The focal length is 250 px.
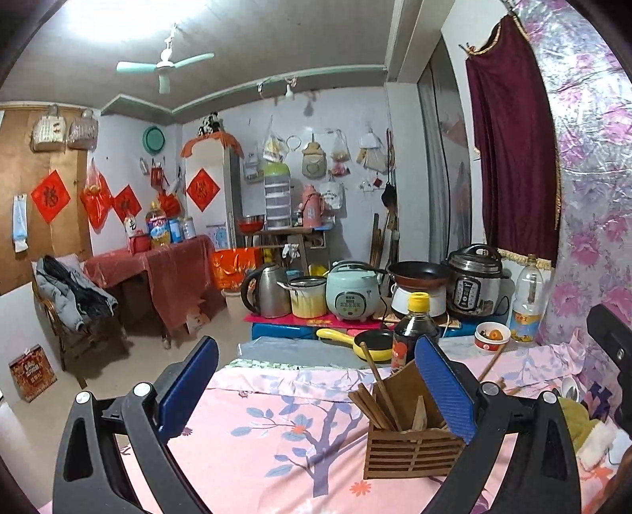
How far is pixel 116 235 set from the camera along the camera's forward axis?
1864 mm

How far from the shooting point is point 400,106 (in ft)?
6.264

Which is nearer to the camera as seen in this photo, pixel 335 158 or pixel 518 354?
pixel 518 354

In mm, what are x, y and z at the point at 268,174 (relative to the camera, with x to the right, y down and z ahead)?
(-423, -744, 2083)

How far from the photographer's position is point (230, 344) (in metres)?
1.654

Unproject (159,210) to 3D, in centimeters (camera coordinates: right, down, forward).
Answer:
(-117.0, -36.0, 154.6)

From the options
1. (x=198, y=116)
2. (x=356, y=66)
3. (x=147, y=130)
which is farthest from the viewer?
(x=198, y=116)

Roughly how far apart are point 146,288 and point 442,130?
111.82 inches

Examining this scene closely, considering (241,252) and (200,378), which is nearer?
(200,378)

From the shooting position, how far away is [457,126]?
1.876 m

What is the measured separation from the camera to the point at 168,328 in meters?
1.487

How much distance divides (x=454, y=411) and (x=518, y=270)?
3.311 ft

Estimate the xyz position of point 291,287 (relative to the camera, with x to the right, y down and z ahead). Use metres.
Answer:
(-0.099, 0.121, 0.978)

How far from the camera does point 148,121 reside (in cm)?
208.8

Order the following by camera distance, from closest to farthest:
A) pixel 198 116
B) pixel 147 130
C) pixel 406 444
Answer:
pixel 406 444, pixel 147 130, pixel 198 116

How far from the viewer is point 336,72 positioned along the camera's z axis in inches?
70.07

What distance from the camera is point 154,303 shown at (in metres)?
1.349

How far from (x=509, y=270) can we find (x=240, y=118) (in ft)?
9.292

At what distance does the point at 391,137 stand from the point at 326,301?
187.0 cm

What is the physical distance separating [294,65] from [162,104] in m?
1.461

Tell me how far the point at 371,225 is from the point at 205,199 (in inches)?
66.98

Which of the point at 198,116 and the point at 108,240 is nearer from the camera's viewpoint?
the point at 108,240

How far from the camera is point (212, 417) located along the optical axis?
397 mm
